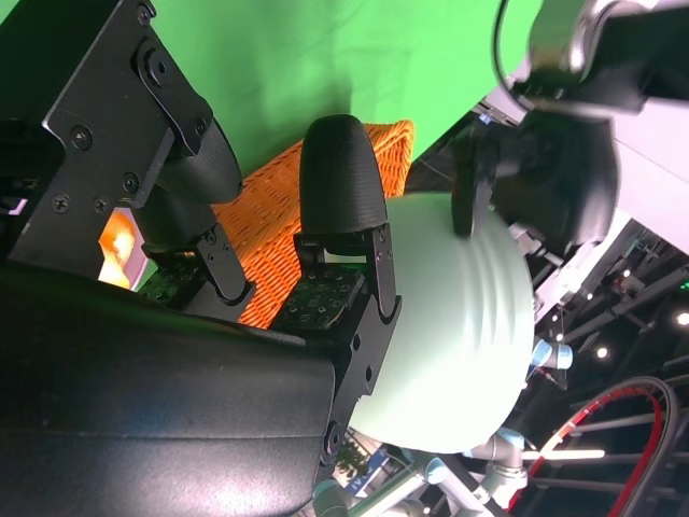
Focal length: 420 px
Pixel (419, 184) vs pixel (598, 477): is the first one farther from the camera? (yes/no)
No

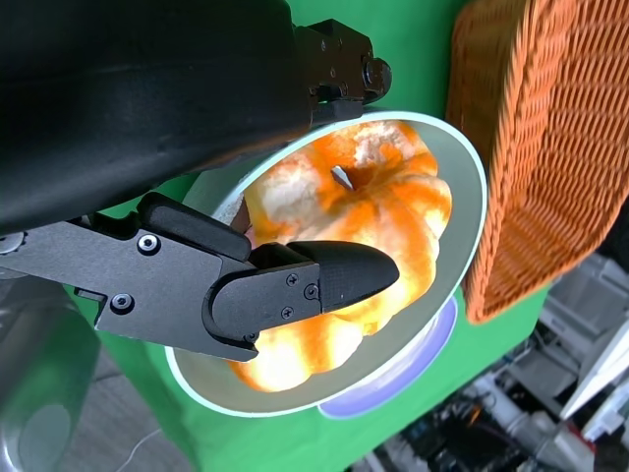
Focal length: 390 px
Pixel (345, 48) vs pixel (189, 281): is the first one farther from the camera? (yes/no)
Yes

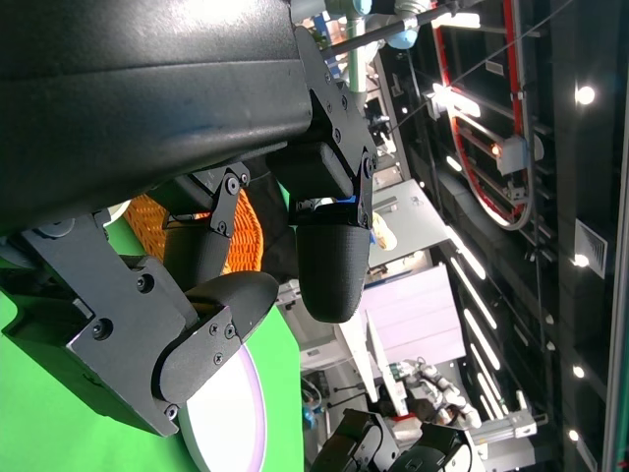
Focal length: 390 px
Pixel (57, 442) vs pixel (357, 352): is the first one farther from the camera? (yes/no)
No

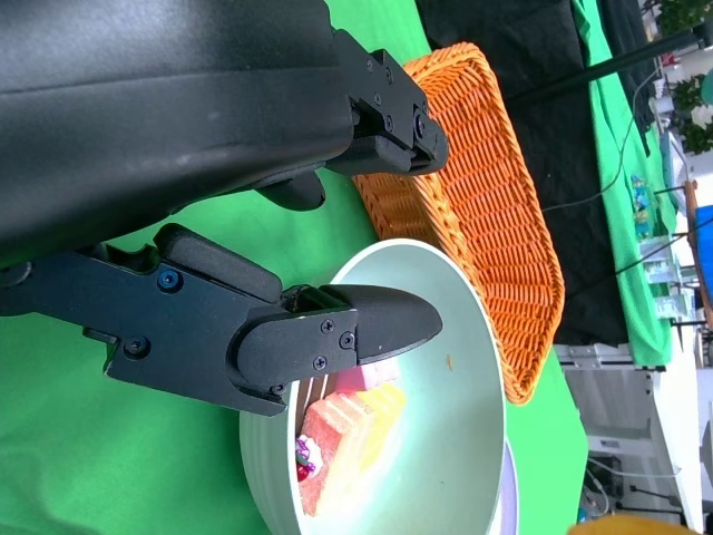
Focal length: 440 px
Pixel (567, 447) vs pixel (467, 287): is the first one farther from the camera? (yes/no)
Yes

